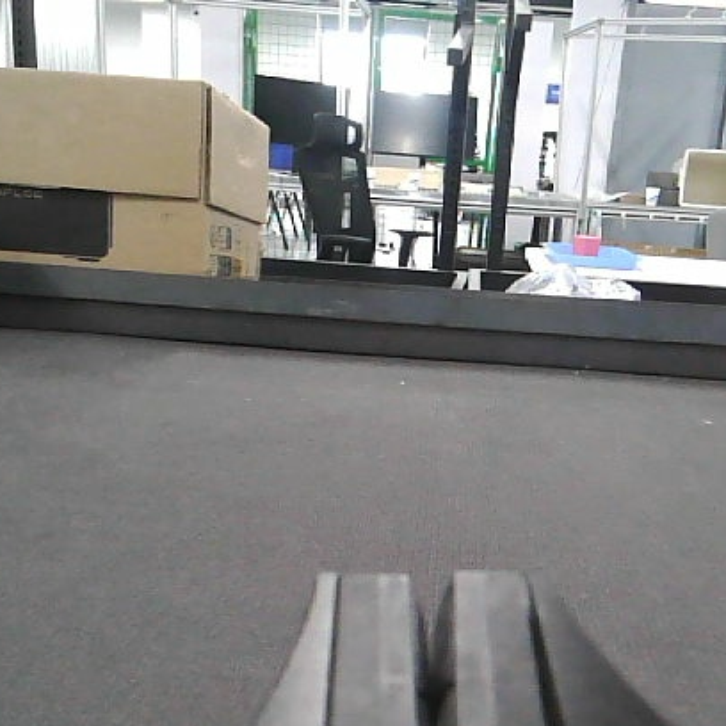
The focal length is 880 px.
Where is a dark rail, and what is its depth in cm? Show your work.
Position in the image: (467, 328)
Endpoints: (472, 361), (477, 292)
Size in the image = sqrt((477 - 472)^2 + (361 - 292)^2) = 69 px
Real size ≈ 7.8 cm
Depth = focal length * real size / size in the image = 880 * 7.8 / 69 = 99.5 cm
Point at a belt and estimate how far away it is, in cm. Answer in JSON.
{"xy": [127, 516], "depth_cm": 56.2}
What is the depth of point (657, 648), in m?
0.446
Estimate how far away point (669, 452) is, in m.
0.735
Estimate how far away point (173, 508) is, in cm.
57.8
